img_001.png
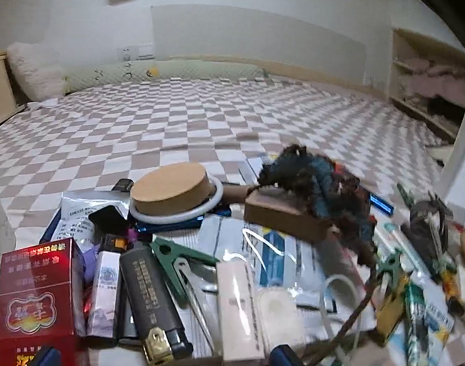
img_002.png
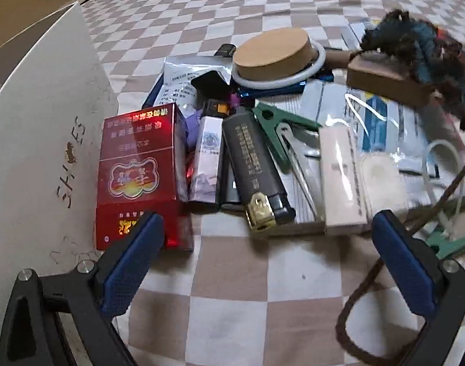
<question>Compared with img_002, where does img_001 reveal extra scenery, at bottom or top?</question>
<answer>top</answer>
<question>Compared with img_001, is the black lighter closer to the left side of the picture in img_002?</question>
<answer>no</answer>
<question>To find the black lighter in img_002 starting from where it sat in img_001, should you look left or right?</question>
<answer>right</answer>
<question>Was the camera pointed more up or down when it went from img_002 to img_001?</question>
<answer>up</answer>
